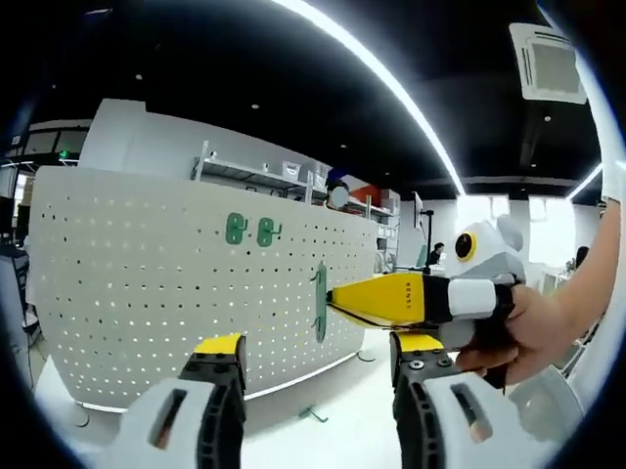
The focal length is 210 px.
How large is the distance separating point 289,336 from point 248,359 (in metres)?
0.088

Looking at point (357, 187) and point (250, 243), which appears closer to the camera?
point (250, 243)

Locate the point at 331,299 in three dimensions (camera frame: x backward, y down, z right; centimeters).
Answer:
(-10.5, 3.2, 0.8)

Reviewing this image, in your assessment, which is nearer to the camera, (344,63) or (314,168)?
(344,63)

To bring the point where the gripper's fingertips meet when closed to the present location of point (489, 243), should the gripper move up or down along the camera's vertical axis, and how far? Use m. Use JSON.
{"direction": "up", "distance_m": 0.047}

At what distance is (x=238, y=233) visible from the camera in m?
0.280

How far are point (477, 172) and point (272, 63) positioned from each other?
15.273 ft

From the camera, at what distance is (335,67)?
5.296 ft

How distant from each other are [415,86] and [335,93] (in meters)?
0.984

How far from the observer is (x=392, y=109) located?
2.254 metres

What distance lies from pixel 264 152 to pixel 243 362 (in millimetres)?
3310

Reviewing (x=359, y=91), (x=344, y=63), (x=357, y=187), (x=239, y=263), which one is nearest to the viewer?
(x=239, y=263)

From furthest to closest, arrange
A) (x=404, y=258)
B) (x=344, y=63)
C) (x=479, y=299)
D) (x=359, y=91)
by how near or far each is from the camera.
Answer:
1. (x=404, y=258)
2. (x=359, y=91)
3. (x=344, y=63)
4. (x=479, y=299)

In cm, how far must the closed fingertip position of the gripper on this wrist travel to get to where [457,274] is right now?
13.4

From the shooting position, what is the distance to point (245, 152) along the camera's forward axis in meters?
2.774

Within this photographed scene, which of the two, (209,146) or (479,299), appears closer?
(479,299)

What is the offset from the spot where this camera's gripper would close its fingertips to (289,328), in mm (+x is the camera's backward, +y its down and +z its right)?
(-227, 113, -48)

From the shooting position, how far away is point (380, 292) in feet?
0.322

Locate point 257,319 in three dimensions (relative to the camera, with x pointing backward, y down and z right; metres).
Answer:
(-0.307, 0.131, -0.095)

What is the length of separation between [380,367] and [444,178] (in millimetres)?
5122

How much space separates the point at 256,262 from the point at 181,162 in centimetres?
267.6

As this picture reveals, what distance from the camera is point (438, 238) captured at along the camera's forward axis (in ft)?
16.651

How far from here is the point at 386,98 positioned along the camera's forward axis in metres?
2.044

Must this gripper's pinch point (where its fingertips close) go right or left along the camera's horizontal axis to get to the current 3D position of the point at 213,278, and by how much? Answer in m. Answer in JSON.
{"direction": "left", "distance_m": 0.139}

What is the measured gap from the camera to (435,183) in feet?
14.879

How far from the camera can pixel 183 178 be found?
218.1 cm

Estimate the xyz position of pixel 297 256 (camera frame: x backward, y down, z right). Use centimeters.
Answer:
(-35.6, 3.0, -3.2)
